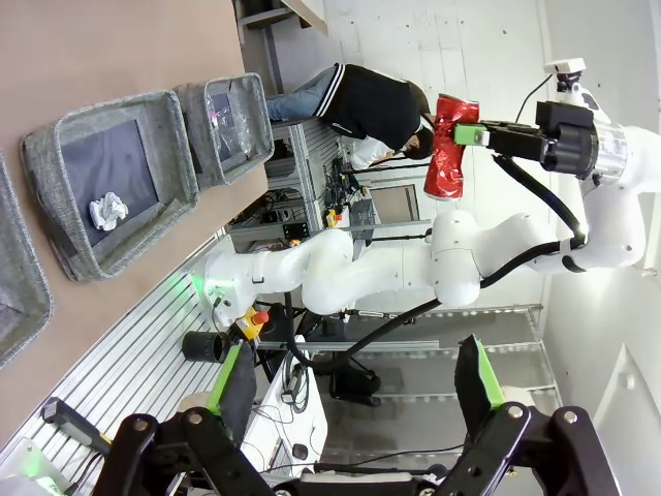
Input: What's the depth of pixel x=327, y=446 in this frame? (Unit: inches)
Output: 124 inches
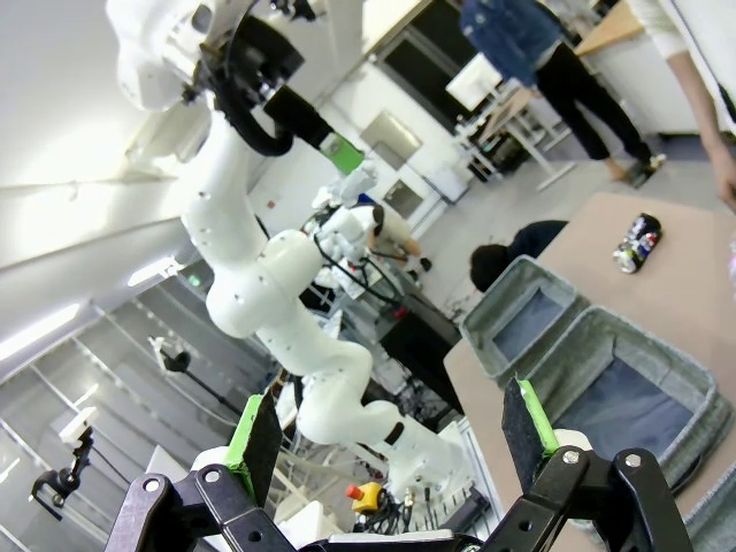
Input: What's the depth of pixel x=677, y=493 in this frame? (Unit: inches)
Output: 13 inches
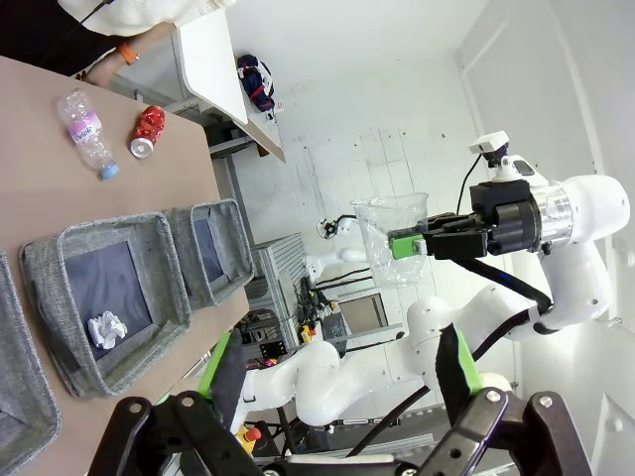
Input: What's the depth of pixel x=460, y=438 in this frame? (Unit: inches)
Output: 3 inches
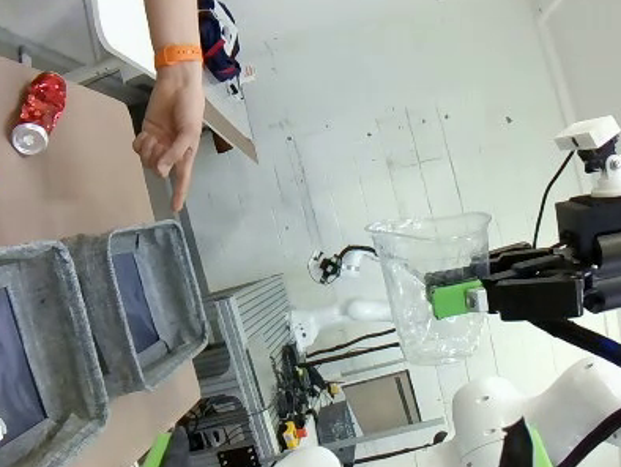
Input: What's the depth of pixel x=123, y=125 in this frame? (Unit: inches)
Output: 41 inches
